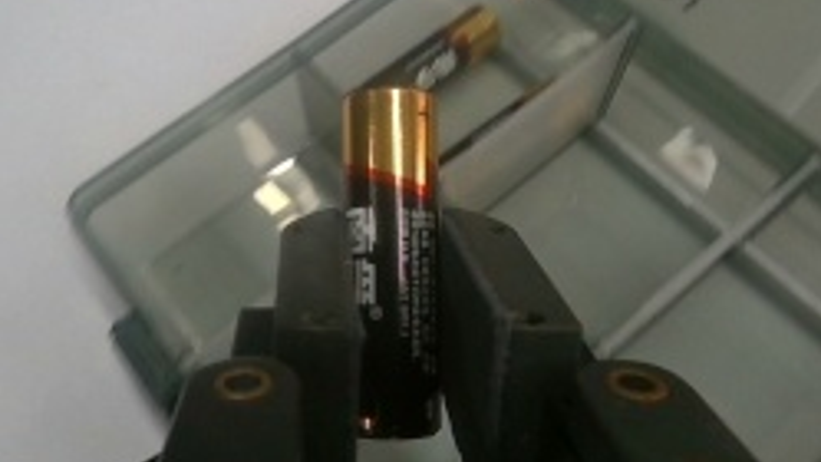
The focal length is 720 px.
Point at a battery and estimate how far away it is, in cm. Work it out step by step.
Pixel: (387, 113)
Endpoints: (389, 90), (394, 436)
Apparent size = sqrt((394 - 389)^2 + (436 - 90)^2) = 346 px
True size ≈ 4.4 cm
Depth = focal length * true size / apparent size = 720 * 4.4 / 346 = 9.2 cm
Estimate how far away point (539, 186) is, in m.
0.19
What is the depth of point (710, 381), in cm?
16.7
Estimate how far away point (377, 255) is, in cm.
9.2
